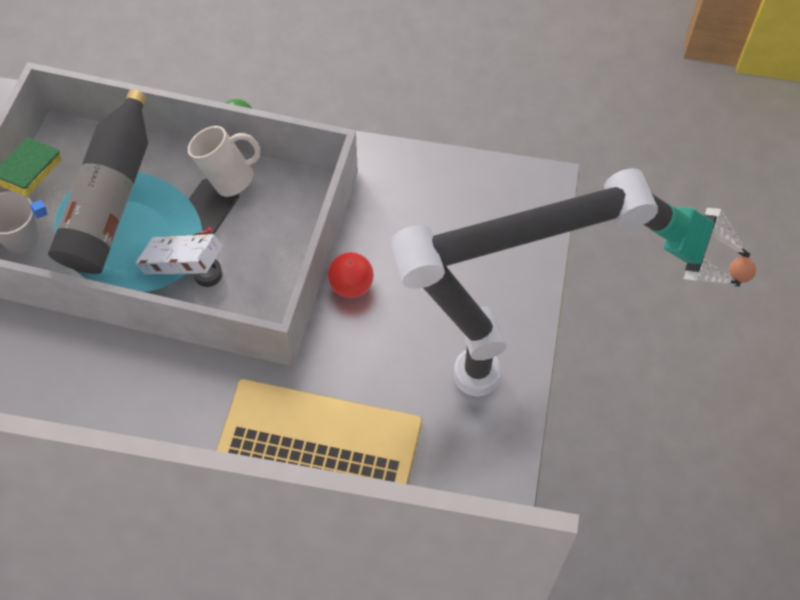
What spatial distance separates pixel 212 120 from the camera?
6.564ft

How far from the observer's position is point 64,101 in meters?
2.066

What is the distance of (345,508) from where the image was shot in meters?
1.229

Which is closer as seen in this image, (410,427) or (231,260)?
(410,427)

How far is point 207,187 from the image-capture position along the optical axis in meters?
2.014

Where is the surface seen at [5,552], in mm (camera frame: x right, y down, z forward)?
(-588, 376, 1700)

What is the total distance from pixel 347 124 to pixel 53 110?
1148 mm

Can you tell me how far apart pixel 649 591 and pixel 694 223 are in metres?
1.150

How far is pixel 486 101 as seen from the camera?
3.169 m

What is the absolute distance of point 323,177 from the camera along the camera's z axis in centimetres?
203.6

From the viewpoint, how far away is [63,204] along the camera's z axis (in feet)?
6.268

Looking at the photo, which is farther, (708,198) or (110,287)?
(708,198)

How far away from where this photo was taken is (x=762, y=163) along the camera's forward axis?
3071 mm

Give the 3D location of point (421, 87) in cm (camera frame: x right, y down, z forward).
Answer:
(6.0, -59.5, 319.2)

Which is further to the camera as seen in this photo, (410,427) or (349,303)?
(349,303)

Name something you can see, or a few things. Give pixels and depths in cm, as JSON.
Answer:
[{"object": "mug", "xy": [223, 159], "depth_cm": 192.5}, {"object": "box", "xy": [179, 254], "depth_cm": 184.3}]

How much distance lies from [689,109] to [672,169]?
0.215m

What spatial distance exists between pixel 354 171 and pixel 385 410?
0.455 meters
